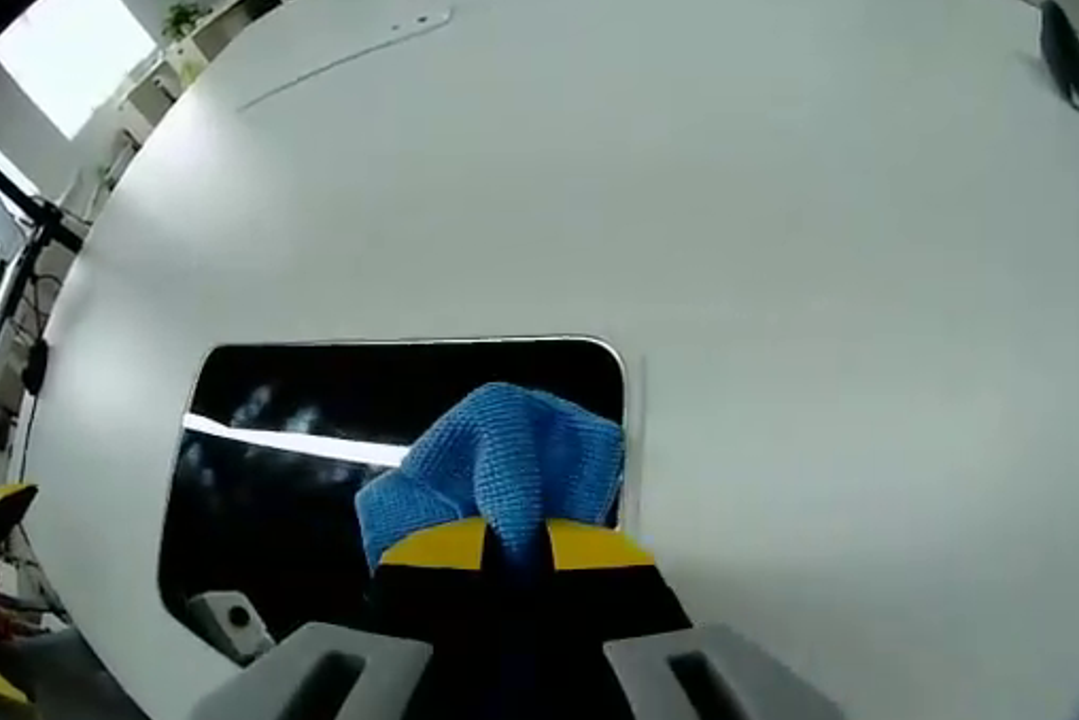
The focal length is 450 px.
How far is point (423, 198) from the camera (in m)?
0.22
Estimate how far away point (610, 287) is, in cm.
16.4
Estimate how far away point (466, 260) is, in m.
0.19
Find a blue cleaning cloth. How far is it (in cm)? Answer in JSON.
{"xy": [517, 457], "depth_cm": 10.2}
